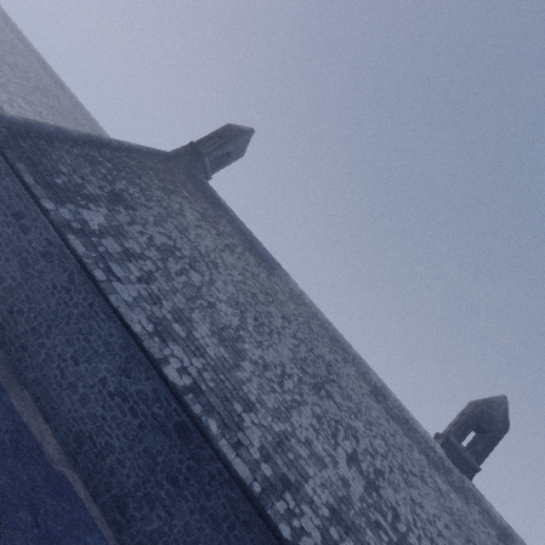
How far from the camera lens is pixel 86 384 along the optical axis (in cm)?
1095

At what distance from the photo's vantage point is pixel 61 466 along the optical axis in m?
9.77

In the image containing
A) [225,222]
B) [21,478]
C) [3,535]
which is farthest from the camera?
[225,222]

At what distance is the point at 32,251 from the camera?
1240 centimetres

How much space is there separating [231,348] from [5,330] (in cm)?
612

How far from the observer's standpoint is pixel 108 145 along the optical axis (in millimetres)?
17520

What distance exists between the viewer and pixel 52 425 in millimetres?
10592

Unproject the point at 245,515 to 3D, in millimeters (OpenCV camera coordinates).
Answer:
(-590, 5904, 9732)

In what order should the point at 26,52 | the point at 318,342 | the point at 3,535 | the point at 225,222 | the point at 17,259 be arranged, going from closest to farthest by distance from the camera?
the point at 3,535, the point at 17,259, the point at 318,342, the point at 225,222, the point at 26,52

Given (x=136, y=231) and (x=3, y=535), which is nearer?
(x=3, y=535)

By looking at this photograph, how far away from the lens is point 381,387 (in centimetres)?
1684

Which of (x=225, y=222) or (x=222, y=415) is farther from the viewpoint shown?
(x=225, y=222)

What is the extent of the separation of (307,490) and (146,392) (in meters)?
5.11

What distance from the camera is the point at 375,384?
1683 cm

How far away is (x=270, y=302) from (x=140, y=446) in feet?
24.5

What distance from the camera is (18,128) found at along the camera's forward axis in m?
14.8

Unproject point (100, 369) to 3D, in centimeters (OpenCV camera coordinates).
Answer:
(-453, 259, 1109)

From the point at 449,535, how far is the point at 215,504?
8.65m

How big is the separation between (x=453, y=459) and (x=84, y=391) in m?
14.3

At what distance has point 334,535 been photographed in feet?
33.3

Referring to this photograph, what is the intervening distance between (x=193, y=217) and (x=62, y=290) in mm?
6788

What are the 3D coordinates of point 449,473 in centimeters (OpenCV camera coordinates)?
(732, 828, 1539)

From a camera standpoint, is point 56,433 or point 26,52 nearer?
point 56,433
